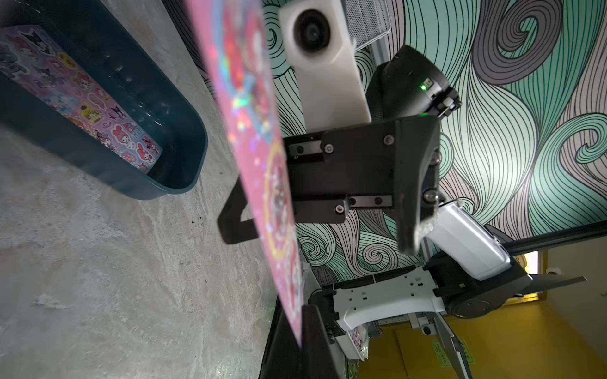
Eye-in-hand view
straight-line distance point (57, 197) to point (494, 252) (cm)	53
point (144, 38) depth estimate (cm)	39
d_depth(point (512, 192), point (170, 201)) (cm)	28
camera depth of point (312, 19) (cm)	13
